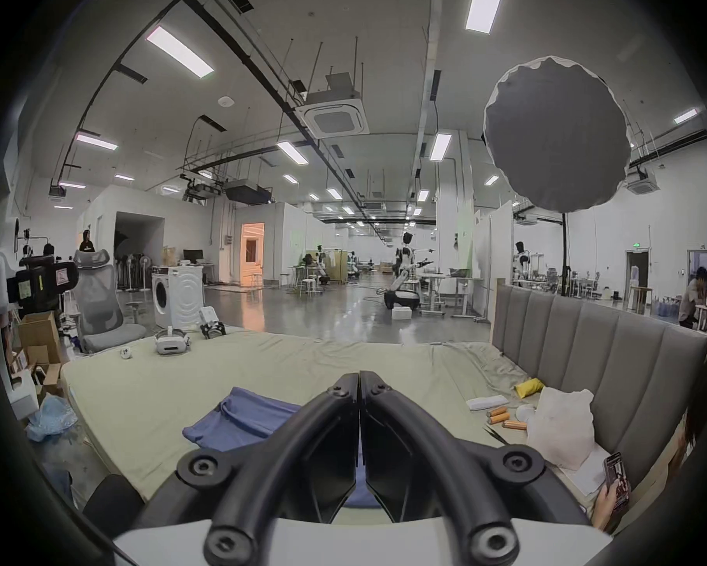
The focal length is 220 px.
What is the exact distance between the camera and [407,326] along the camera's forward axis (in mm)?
3318

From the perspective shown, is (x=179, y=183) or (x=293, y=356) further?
(x=179, y=183)

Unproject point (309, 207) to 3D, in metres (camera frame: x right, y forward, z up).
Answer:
(-1.684, 7.923, 2.824)

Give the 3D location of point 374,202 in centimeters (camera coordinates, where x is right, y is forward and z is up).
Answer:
(75.4, 784.2, 299.9)

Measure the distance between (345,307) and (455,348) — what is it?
3610 millimetres

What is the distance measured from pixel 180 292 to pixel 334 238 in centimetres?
603.9

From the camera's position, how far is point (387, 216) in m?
7.705

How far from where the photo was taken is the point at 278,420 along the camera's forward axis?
21.23 inches

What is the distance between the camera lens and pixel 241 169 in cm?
660.8

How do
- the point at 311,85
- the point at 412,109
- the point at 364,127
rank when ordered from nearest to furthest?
the point at 364,127
the point at 311,85
the point at 412,109

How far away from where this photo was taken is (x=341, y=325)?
338.4 cm

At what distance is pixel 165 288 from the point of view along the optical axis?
2159mm

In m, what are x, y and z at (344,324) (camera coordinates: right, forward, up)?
(-0.142, 3.432, -0.650)

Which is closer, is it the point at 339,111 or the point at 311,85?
the point at 339,111

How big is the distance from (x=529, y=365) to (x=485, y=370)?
0.642ft

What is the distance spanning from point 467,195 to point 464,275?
3275mm

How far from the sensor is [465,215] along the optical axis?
154.22 inches

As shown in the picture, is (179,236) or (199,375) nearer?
(199,375)

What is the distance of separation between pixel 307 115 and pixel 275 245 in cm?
500.0

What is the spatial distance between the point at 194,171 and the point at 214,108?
205.5 cm

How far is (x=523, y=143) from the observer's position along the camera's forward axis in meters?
0.719

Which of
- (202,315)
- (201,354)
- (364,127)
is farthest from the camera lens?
(364,127)

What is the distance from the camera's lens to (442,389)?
705 millimetres
